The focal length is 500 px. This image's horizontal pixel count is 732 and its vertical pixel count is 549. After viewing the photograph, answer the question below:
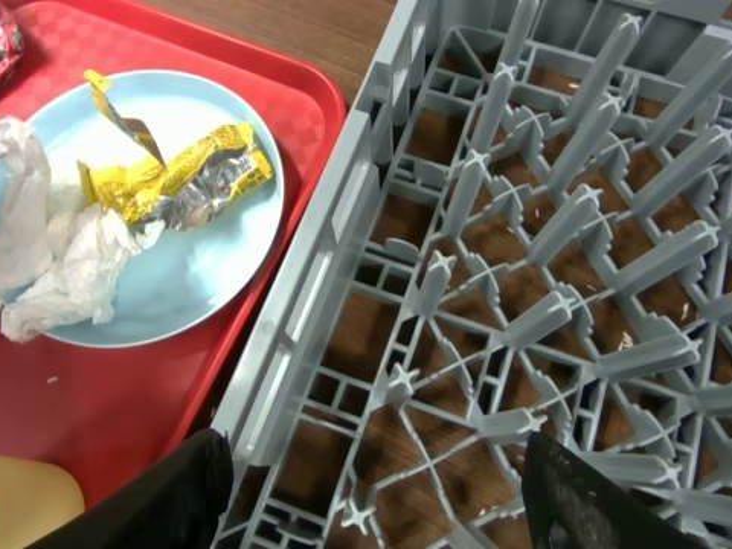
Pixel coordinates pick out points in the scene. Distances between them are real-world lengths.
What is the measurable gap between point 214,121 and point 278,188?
0.245ft

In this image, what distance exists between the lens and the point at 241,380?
186 millimetres

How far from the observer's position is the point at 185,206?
0.949 ft

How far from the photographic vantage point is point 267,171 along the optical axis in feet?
0.972

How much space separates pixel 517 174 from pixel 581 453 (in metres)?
0.170

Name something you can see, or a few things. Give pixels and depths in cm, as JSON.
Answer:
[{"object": "yellow wrapper", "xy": [179, 174], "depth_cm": 28.6}]

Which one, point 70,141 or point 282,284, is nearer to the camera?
point 282,284

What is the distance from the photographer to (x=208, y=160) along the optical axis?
11.50 inches

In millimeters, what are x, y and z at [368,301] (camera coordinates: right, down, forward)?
(2, 16, 294)

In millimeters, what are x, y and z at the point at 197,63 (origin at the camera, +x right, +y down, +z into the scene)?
(-119, -149, 349)

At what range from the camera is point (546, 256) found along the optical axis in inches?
10.93

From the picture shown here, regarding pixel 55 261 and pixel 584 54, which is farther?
pixel 584 54

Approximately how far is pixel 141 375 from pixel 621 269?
0.289 meters

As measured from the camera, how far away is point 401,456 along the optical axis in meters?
0.265

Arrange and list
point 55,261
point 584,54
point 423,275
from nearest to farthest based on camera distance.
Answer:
point 55,261 < point 423,275 < point 584,54

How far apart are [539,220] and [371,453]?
0.171 meters

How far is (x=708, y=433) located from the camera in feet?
0.847

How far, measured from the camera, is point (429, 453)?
10.40 inches
